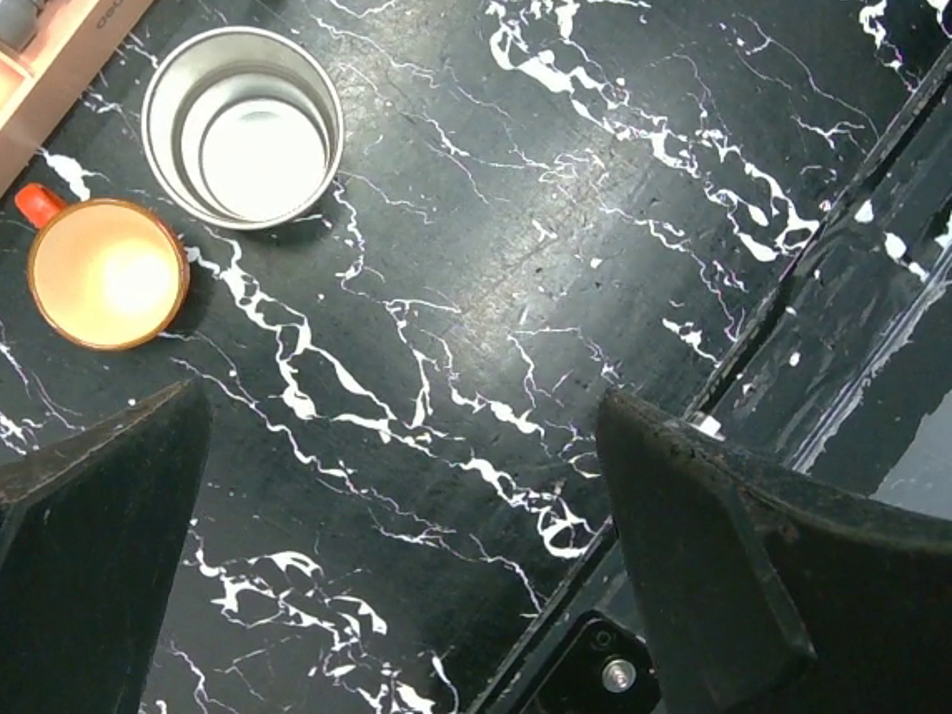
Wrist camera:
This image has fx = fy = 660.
**Question:** Are the gripper's fingertips right or left of the small orange-red cup from this viewpoint?
**Answer:** right

**Question:** Quick check: if the gripper pushes 50 millimeters straight ahead, do the fingertips go beyond the small orange-red cup? True or false?
**Answer:** false

